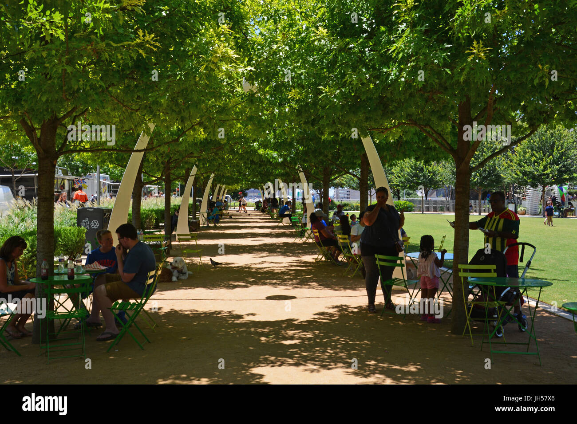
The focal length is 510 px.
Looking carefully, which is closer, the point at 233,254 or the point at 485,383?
the point at 485,383

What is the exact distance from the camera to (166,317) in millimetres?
8016

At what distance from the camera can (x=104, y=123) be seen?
10078 mm

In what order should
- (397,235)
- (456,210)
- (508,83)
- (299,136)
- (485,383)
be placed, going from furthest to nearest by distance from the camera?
(299,136) → (397,235) → (456,210) → (508,83) → (485,383)

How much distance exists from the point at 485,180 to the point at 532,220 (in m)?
21.0

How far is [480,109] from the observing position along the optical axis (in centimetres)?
823

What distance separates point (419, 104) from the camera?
789 cm

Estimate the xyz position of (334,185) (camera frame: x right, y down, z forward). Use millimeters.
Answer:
(5670, -3259, 63375)

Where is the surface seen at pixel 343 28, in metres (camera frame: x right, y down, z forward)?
(0.89, -2.98, 8.31)

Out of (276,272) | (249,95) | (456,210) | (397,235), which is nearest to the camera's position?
(456,210)

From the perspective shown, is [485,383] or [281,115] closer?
[485,383]

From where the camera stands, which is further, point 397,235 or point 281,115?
point 281,115

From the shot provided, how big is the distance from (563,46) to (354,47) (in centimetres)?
289

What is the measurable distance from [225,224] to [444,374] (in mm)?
31378

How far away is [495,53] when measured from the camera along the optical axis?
19.1 ft

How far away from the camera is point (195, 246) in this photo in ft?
63.2

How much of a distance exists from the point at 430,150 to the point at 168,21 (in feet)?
32.5

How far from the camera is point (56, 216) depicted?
15.7 meters

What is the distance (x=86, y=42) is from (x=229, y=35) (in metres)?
4.97

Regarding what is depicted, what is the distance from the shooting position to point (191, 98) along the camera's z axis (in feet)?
24.6

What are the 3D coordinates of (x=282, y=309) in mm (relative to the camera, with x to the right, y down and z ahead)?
(-94, 1648, 8688)

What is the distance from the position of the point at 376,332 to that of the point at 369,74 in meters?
3.55

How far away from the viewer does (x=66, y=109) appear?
6852mm
